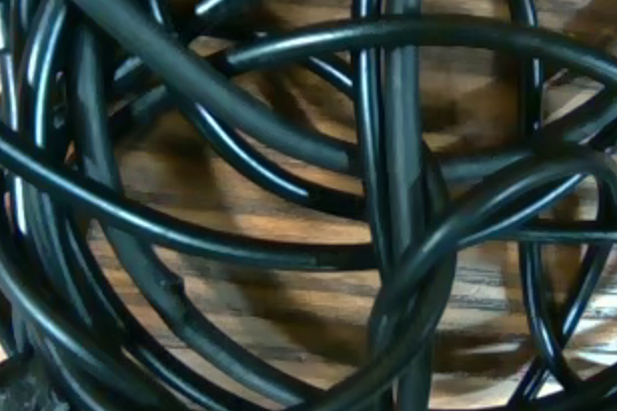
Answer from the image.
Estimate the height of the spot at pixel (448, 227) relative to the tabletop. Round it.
2cm
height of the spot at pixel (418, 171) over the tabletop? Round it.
2cm
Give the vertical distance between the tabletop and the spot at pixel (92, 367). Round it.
2cm
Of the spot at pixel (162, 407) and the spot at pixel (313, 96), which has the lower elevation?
the spot at pixel (313, 96)
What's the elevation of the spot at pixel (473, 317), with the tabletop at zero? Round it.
0cm
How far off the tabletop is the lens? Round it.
9cm
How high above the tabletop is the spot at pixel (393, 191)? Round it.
2cm
